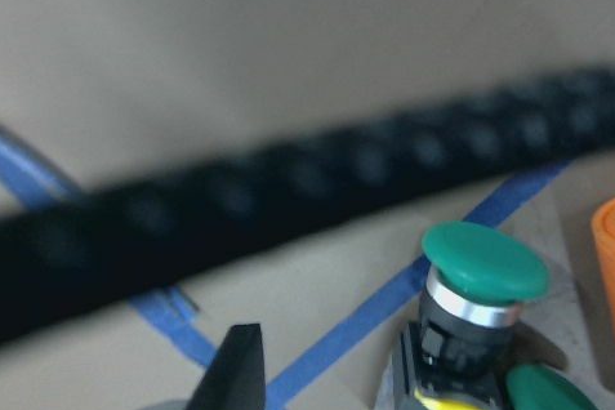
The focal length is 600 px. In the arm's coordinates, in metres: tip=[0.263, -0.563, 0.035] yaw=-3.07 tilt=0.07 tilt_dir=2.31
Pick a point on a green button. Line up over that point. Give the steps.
Green button: at (486, 266)
Spot straight below the gripper: (435, 311)
Gap right in the image ≈ 0.015 m
Gap up in the image ≈ 0.013 m
Image right, in the arm's axes = (cos(yaw), sin(yaw)) = (cos(-3.07), sin(-3.07)) = (-0.997, -0.072)
Image up, in the arm's axes = (-sin(yaw), cos(yaw)) = (0.072, -0.997)
Move = gap right * image right + gap up * image up = 0.015 * (-0.997, -0.072) + 0.013 * (0.072, -0.997) = (-0.014, -0.014) m
Target = tip + move = (0.263, -0.563) + (-0.014, -0.014) = (0.249, -0.577) m
Distance to move = sqrt((-0.014)^2 + (-0.014)^2) = 0.01980 m
Lined up before the move (within 0.02 m)? 0.01980 < 0.02, so yes
